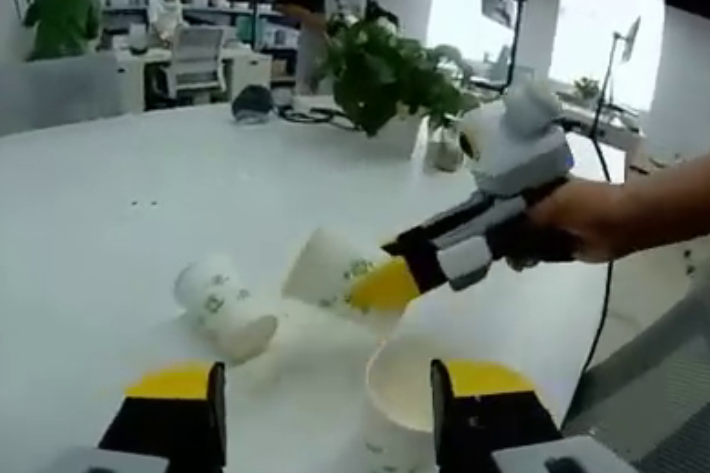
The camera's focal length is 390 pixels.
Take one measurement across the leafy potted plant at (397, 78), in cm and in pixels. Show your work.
True span: about 24.3 cm
Edges: (373, 135), (414, 41)
Span in the image = sqrt((414 - 373)^2 + (135 - 41)^2) = 103 px
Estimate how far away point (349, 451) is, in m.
0.245
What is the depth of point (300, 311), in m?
0.398
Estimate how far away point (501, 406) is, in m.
0.073
